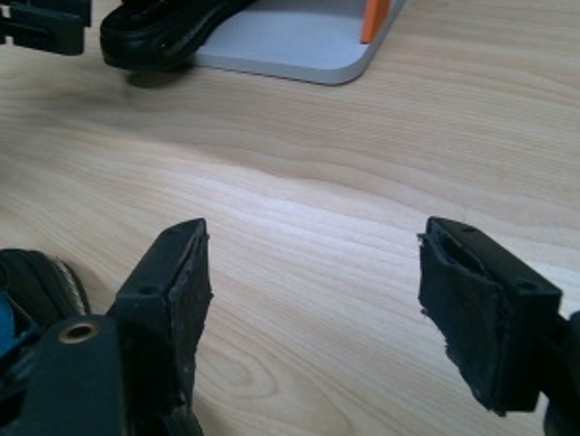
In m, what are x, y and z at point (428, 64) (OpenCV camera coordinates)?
(0.095, -0.105, 0.287)

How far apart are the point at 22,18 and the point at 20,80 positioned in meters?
0.17

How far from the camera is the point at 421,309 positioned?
19.8 centimetres

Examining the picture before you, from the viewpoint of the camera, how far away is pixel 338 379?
0.616 ft

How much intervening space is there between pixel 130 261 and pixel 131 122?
125 mm

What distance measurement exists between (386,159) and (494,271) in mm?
181

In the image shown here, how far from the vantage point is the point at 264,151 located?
273 millimetres

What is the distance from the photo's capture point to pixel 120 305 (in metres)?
0.07

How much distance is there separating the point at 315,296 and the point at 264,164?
0.313 feet

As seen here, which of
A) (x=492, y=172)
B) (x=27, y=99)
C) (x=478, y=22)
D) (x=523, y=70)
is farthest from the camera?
(x=27, y=99)

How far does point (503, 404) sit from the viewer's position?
0.07 metres

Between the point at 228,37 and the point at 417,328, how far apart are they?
0.869 feet

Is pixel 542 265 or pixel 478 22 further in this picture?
pixel 478 22

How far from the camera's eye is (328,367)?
0.19 m

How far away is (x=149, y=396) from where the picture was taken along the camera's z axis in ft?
0.23

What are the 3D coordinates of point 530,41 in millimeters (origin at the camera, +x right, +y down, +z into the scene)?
(160, -117, 280)

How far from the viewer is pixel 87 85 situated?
14.07 inches

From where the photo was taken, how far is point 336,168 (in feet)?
0.83

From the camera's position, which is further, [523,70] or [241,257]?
[523,70]

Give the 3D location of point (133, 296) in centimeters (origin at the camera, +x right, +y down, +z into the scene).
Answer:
(-2.6, 1.3, 6.8)

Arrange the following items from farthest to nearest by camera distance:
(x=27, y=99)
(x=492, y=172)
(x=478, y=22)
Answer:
1. (x=27, y=99)
2. (x=478, y=22)
3. (x=492, y=172)

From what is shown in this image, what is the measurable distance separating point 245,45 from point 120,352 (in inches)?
11.93

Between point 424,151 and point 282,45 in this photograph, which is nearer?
point 424,151
